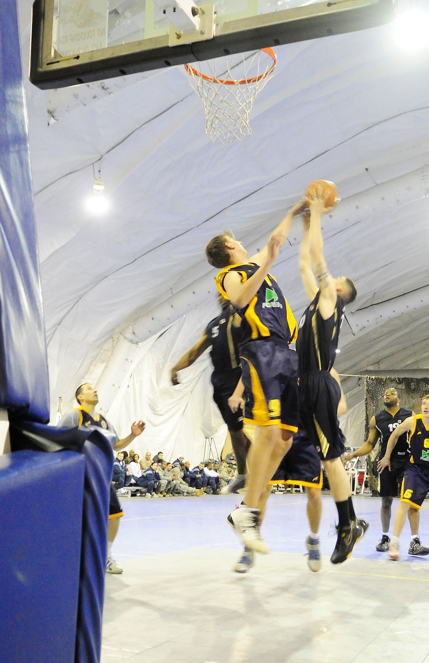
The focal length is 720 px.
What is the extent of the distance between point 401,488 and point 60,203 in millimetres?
7578

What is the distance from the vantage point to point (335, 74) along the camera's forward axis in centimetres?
1162

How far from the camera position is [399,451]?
8.94 metres

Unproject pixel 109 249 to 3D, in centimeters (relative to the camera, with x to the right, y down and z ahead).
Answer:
(-205, -160, 1421)

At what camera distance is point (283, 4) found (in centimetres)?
444

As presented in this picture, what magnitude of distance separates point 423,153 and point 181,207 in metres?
5.39

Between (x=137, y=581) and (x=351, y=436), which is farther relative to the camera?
(x=351, y=436)

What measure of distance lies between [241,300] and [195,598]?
7.62 ft

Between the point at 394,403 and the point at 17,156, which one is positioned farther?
the point at 394,403

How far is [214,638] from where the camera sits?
415 centimetres

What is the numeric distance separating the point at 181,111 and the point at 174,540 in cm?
655

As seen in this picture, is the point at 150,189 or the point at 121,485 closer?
the point at 150,189

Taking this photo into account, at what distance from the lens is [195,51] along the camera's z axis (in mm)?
4255

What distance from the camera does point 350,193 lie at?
15.7 metres

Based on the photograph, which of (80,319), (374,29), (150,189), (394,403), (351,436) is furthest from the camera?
(351,436)

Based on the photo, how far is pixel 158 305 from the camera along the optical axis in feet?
56.9

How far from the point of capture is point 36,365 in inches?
87.9

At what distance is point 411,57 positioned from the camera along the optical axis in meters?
11.5

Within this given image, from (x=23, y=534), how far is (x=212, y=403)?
21.0 metres

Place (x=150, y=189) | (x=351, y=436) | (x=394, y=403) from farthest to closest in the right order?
(x=351, y=436) > (x=150, y=189) > (x=394, y=403)

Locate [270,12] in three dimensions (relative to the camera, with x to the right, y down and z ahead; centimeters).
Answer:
(33, -186, 427)

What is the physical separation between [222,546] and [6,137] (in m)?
7.15

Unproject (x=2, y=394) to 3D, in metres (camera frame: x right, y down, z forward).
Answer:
(-0.61, 0.18, 2.06)
